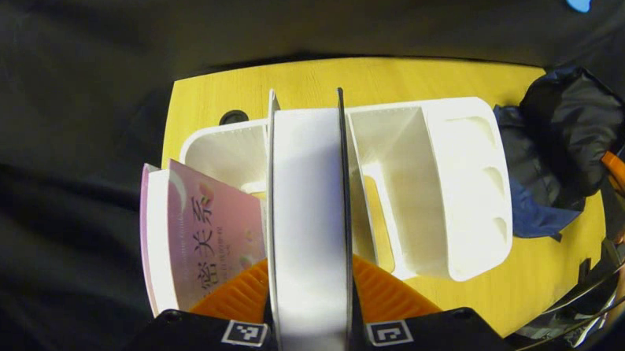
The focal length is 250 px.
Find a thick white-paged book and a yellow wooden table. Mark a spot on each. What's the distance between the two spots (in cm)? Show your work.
Thick white-paged book: at (308, 238), depth: about 10.5 cm
Yellow wooden table: at (315, 79), depth: about 47.1 cm
Offset across the image: about 20.9 cm
Depth offset = 47.1 - 10.5 = 36.6 cm
Straight-line distance = sqrt(offset across the image^2 + depth offset^2) = sqrt(20.9^2 + 36.6^2) = 42.1 cm
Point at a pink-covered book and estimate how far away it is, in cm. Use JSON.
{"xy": [200, 238], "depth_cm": 16.4}
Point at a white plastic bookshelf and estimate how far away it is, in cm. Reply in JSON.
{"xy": [441, 182], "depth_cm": 23.2}
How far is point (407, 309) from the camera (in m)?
0.078
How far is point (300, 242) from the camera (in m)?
0.104
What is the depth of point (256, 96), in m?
0.445
